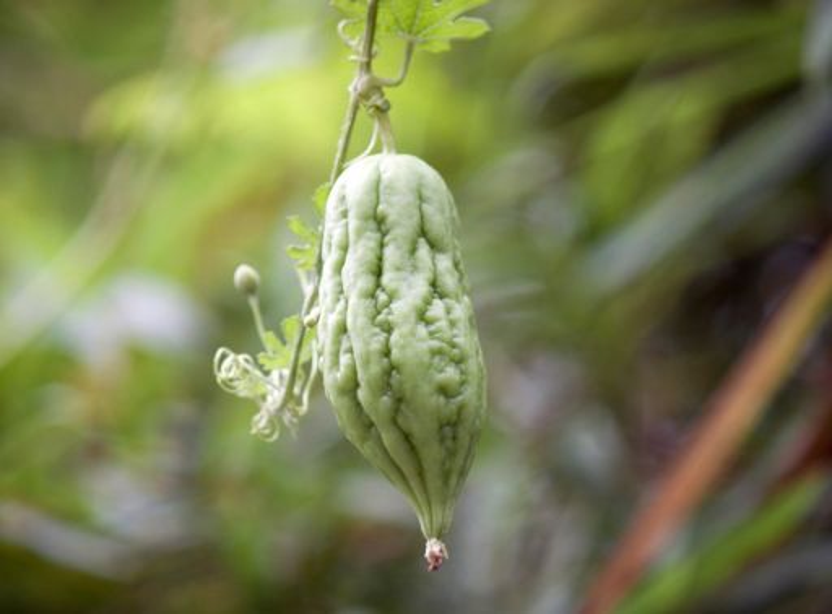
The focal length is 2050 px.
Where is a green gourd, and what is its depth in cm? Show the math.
Pixel: (402, 332)
Edges: (376, 156), (434, 569)
Span in pixels = sqrt((434 - 376)**2 + (569 - 156)**2) = 417 px
Real span ~ 12.0 cm
Distance = focal length * real span / span in pixels = 2050 * 12.0 / 417 = 59.0 cm
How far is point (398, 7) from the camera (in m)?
0.625
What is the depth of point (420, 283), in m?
0.594
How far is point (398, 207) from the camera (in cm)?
60.3
